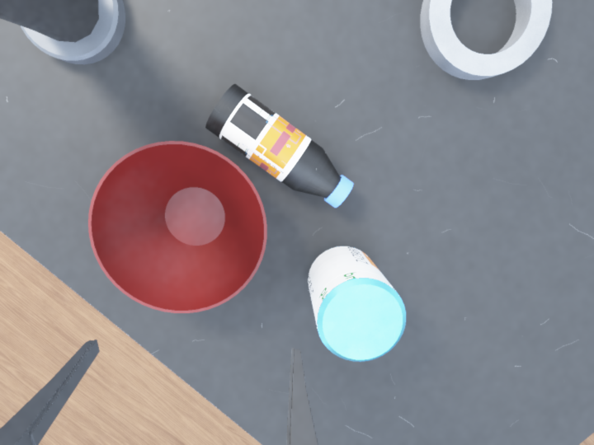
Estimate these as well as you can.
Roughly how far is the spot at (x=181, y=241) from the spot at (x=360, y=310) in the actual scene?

20 cm

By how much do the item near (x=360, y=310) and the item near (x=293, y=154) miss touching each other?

5 cm

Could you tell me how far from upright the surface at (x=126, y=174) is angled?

27 deg

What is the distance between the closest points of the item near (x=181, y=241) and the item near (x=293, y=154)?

2 cm

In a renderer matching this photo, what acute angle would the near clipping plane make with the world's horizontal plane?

11 deg

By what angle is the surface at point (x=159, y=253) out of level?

52 deg

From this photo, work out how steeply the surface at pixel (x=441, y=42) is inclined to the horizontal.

1 deg

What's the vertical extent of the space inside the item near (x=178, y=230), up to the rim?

7 cm

